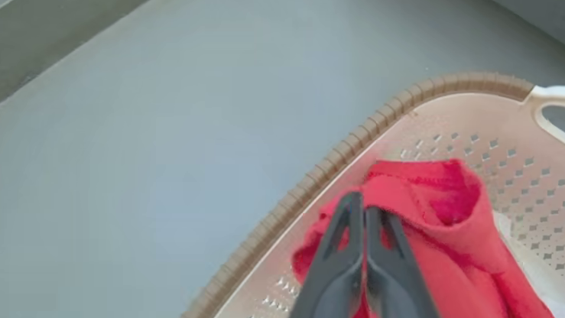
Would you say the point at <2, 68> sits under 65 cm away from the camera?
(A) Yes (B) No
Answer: (A)
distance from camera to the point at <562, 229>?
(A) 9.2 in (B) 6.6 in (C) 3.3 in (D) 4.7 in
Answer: (A)
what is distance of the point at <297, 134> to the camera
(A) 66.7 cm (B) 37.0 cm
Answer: (B)
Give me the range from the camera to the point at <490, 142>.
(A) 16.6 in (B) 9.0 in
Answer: (B)
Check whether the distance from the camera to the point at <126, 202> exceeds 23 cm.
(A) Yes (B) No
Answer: (A)
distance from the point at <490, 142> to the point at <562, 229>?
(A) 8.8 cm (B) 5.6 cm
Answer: (A)
